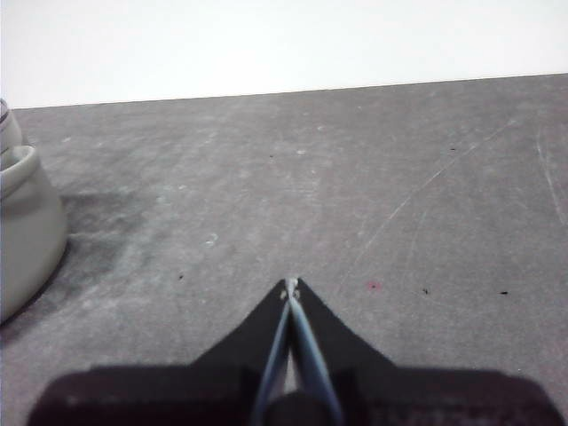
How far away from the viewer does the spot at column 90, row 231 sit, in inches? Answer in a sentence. The distance from the camera to the spot at column 90, row 231 is 16.3 inches.
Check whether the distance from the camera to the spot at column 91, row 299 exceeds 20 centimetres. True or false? True.
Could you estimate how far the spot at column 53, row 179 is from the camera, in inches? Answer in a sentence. Relative to the camera, the spot at column 53, row 179 sits at a depth of 21.0 inches.
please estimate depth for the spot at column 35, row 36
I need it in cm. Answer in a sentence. The distance from the camera to the spot at column 35, row 36 is 78.8 centimetres.
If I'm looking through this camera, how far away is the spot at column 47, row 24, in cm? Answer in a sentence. The spot at column 47, row 24 lies at roughly 77.0 centimetres from the camera.
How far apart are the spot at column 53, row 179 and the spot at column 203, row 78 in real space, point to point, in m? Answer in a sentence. The spot at column 53, row 179 and the spot at column 203, row 78 sit about 0.361 metres from each other.
